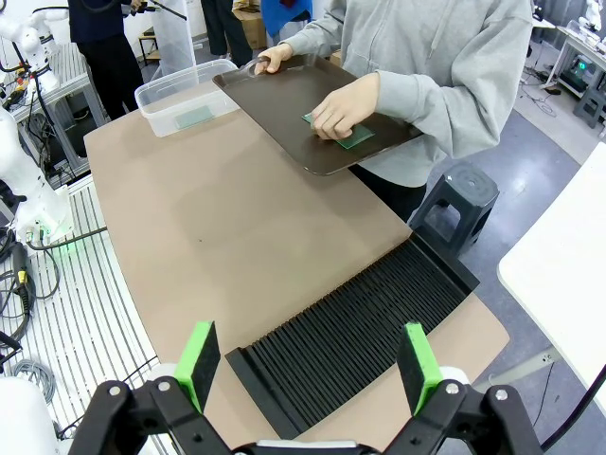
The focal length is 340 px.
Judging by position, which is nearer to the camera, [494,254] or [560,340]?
[560,340]

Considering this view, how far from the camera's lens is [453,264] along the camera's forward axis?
65.0cm

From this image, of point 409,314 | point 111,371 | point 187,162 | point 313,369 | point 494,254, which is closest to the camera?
point 313,369

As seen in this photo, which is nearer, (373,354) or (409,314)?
(373,354)

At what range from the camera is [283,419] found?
0.48 m

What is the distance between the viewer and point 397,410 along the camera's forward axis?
51.8 centimetres

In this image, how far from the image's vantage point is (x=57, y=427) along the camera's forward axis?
0.56 m

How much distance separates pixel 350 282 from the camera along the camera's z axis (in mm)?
651

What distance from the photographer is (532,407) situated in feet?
3.97

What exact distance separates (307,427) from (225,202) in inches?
20.49

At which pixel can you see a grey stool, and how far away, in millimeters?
[457, 204], 1468 millimeters

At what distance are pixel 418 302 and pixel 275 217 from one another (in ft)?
1.18

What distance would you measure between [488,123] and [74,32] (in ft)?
6.46

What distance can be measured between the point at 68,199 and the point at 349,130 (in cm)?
94.3

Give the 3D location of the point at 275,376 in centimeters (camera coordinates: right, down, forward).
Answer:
(-4.7, 24.1, 54.2)

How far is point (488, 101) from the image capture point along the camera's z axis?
52.2 cm

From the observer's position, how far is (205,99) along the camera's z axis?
878mm

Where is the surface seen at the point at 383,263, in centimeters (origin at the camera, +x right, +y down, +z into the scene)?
(16.3, 5.8, 67.6)
